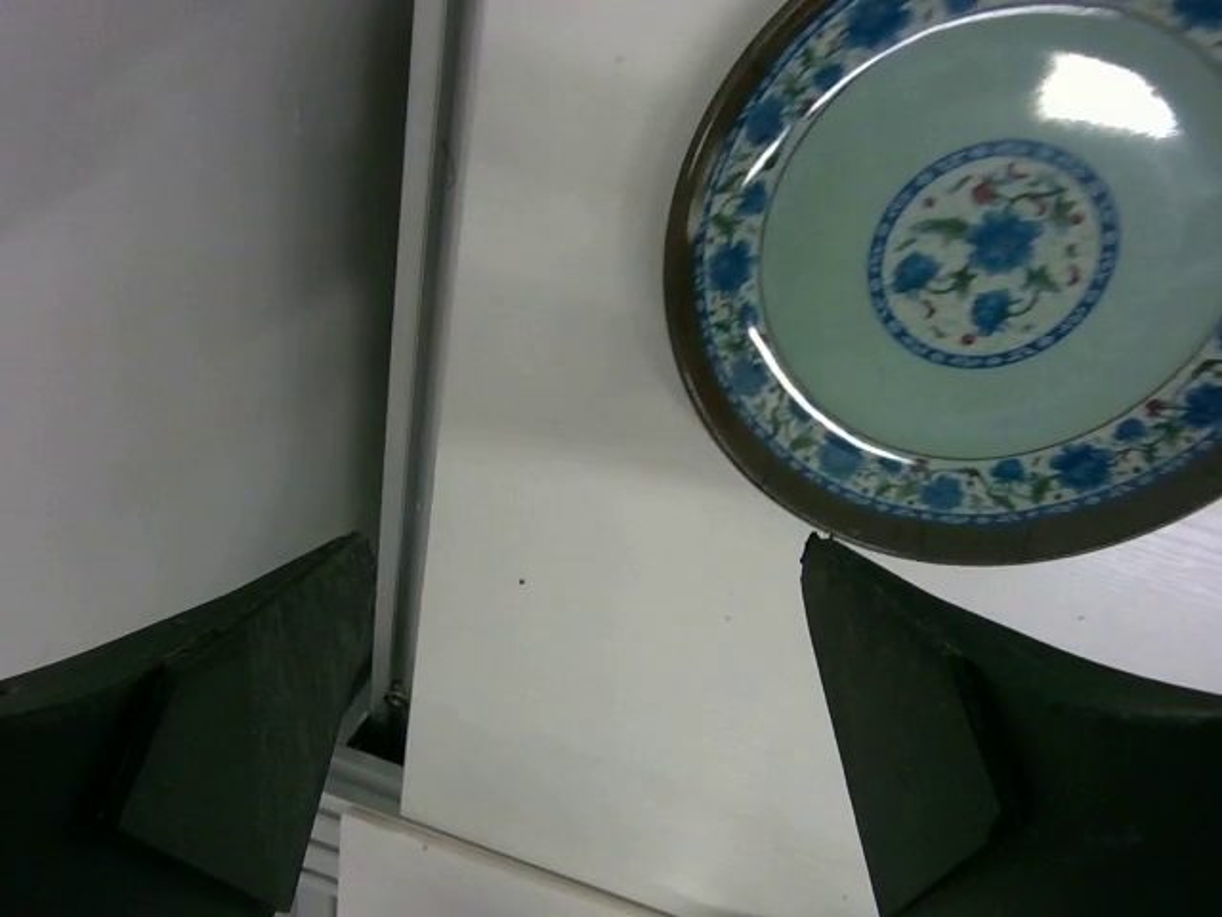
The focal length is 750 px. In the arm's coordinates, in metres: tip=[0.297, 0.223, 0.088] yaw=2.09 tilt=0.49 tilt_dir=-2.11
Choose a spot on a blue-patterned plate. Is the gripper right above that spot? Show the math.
Blue-patterned plate: pixel (944, 266)
Spot straight below the gripper: (662, 407)
Error right in the picture ≈ 0.069 m
Error up in the picture ≈ 0.045 m
Picture right, in the arm's axes = (cos(yaw), sin(yaw)) = (cos(2.09), sin(2.09)) = (-0.496, 0.868)
Picture up, in the arm's axes = (-sin(yaw), cos(yaw)) = (-0.868, -0.496)
Move = error right × picture right + error up × picture up = 0.069 × (-0.496, 0.868) + 0.045 × (-0.868, -0.496) = (-0.073, 0.038) m
New position = tip + move = (0.297, 0.223) + (-0.073, 0.038) = (0.224, 0.261) m
Length of the move = √((-0.073)² + 0.038²) = 0.082 m
Lined up (within 0.02 m)? 0.082 ≥ 0.02, so no
